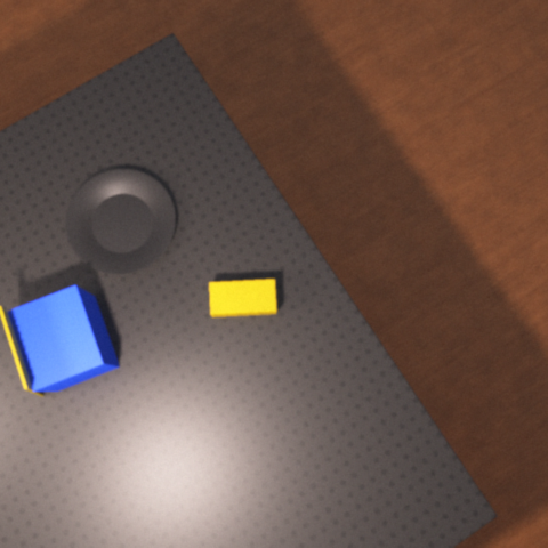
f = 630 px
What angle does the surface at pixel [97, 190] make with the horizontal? about 20 deg
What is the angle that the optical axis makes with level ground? about 79 deg
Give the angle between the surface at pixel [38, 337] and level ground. about 0 deg
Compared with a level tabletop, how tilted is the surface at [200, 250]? about 0 deg
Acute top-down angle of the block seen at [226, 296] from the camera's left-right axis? about 3 deg
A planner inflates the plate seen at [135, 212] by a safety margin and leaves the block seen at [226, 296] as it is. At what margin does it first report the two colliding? about 94 mm
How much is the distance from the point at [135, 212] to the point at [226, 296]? about 219 mm
